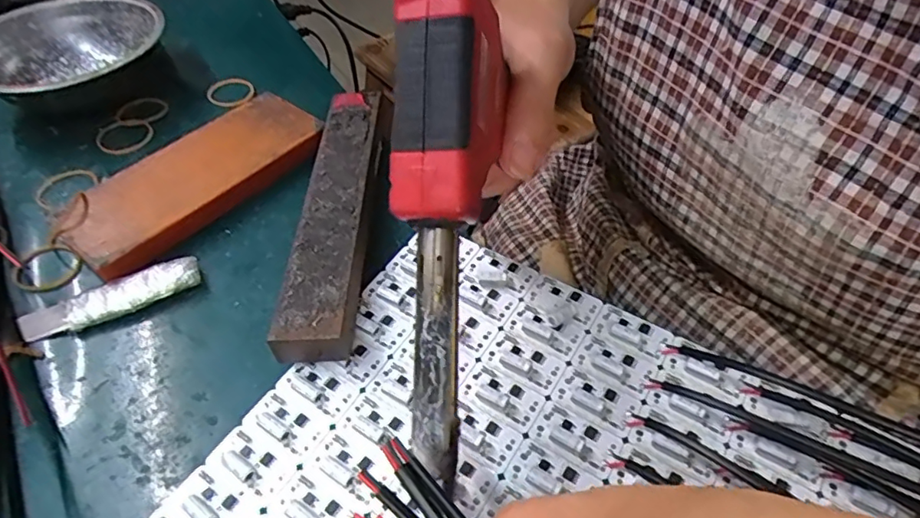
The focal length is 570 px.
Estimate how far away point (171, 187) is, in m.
0.319
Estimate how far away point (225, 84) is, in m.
0.403
